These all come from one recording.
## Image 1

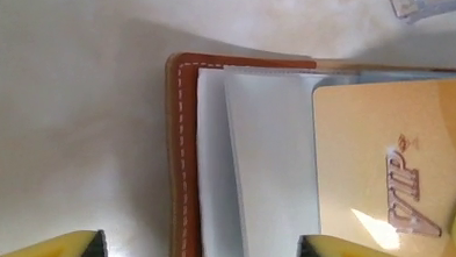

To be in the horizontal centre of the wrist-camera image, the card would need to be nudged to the left.
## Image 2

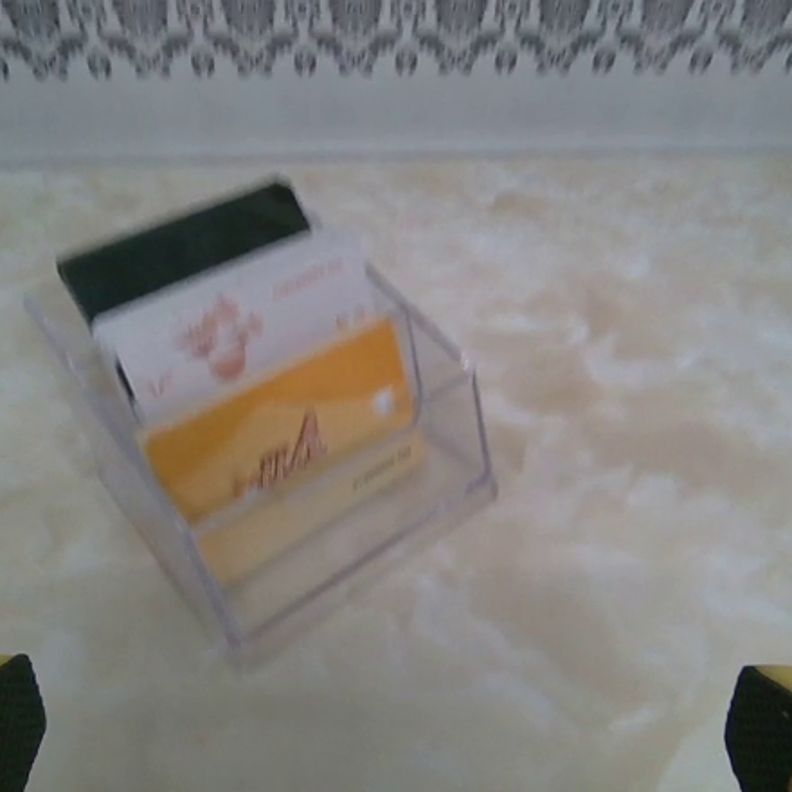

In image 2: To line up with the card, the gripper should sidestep left.
